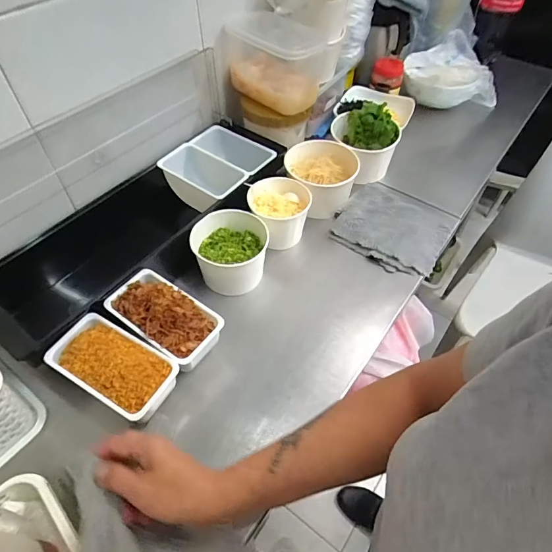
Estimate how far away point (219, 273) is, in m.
0.556
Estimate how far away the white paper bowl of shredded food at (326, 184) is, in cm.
70.0
